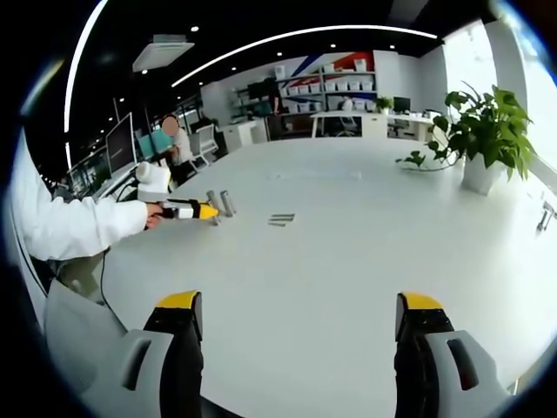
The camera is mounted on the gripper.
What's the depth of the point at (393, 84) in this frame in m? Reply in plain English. In this image, the depth of the point at (393, 84) is roughly 3.657 metres.
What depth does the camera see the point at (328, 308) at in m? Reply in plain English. From the lens, the point at (328, 308) is about 0.213 metres away.
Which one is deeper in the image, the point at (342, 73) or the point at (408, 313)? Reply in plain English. Out of the point at (408, 313) and the point at (342, 73), the one further from the camera is the point at (342, 73).
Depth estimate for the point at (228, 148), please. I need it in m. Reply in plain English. The point at (228, 148) has a depth from the camera of 3.566 metres.
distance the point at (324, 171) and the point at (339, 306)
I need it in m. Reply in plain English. Measured point to point, the point at (324, 171) and the point at (339, 306) are 0.461 metres apart.
